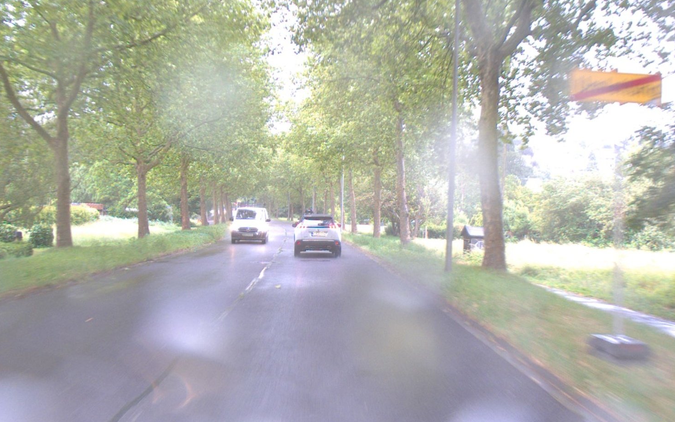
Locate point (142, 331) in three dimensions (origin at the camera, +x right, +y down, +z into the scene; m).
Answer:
(-2.56, 1.50, 9.73)

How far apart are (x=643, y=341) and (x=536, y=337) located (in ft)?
4.16

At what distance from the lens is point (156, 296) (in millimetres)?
13673

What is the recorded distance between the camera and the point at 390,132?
40.4 metres

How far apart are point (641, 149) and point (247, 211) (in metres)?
25.3

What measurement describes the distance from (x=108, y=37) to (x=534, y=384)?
21.2 m

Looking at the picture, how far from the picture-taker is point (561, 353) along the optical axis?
752 centimetres

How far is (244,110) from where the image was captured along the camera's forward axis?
41.8 metres

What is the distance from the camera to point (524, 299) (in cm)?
1235

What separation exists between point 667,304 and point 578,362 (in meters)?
19.9

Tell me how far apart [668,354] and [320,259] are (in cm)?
1880

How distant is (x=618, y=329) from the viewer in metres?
9.46

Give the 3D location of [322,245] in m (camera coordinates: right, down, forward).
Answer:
(-0.55, 1.19, 26.77)

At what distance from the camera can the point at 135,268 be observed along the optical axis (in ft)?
69.6

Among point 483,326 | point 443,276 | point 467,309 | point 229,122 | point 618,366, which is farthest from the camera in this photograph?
point 229,122

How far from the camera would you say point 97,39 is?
2466 centimetres

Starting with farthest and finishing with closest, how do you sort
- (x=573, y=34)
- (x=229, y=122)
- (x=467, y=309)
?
(x=229, y=122)
(x=467, y=309)
(x=573, y=34)

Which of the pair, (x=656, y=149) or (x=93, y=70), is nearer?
(x=656, y=149)

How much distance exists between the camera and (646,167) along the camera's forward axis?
21542 mm

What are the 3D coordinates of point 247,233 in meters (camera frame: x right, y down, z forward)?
(-4.85, 1.19, 40.06)

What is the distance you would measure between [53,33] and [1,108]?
14.7ft

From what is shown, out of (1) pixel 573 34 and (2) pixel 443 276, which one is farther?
(2) pixel 443 276

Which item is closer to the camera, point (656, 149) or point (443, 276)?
point (443, 276)
